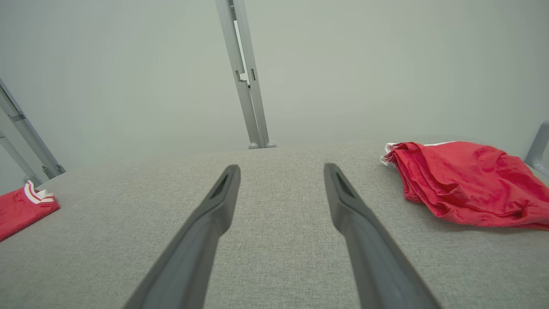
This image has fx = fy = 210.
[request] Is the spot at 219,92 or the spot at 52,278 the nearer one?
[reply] The spot at 52,278
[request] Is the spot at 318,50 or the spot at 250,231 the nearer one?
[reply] The spot at 250,231
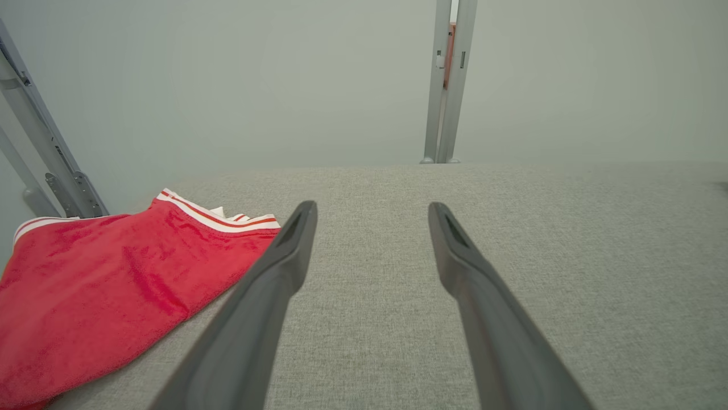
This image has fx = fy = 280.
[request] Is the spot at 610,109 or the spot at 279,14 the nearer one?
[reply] The spot at 279,14
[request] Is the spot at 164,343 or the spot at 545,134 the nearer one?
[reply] The spot at 164,343
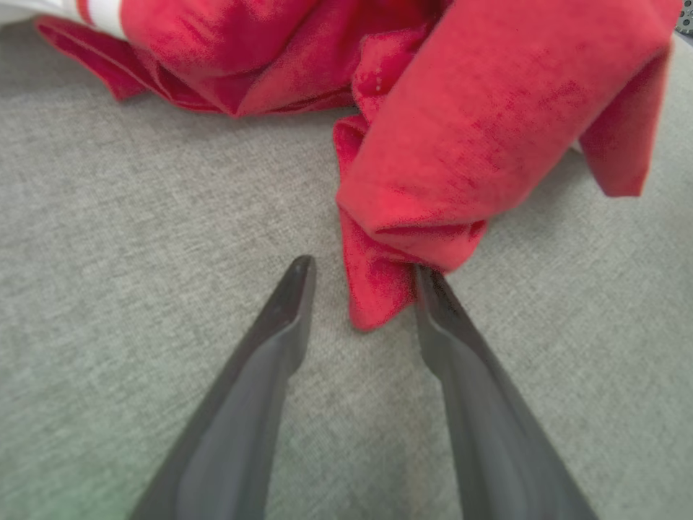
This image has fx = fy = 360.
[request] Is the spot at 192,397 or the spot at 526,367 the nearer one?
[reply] The spot at 192,397
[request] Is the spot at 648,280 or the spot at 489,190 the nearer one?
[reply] The spot at 489,190
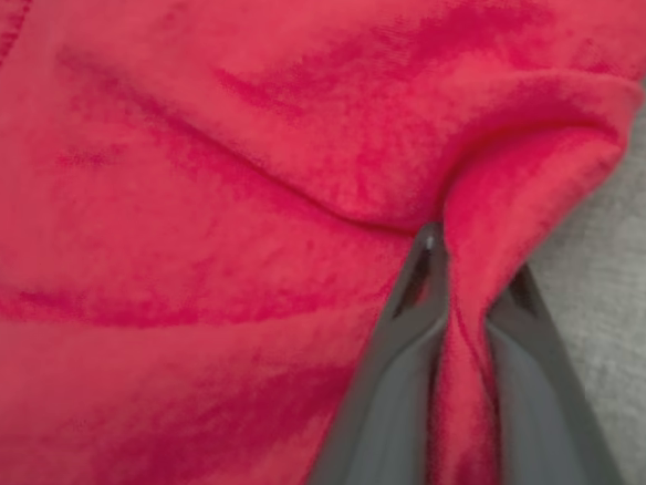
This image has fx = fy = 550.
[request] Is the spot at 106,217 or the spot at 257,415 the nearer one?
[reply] The spot at 257,415
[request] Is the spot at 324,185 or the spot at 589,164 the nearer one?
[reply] The spot at 589,164
